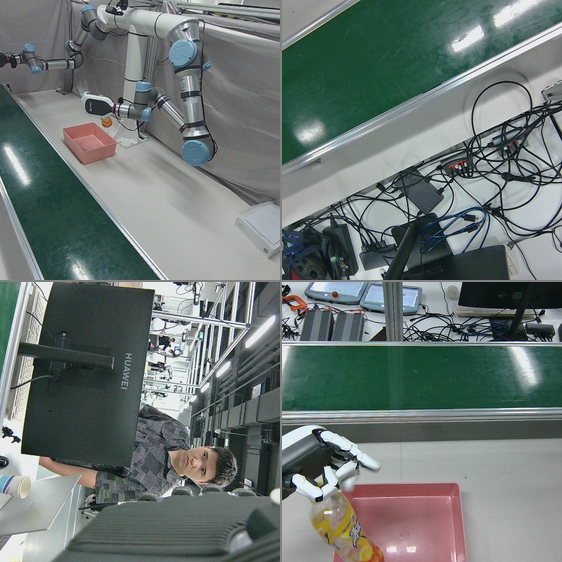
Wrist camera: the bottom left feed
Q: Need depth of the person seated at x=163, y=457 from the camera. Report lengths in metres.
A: approx. 1.183 metres
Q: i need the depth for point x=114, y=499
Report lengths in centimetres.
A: approx. 114.4 centimetres
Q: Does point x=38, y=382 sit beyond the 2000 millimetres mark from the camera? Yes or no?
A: no
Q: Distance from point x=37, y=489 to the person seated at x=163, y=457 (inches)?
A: approx. 20.3 inches
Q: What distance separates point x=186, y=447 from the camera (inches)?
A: approx. 48.3 inches
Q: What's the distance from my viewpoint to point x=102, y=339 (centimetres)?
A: approx. 82.2 centimetres
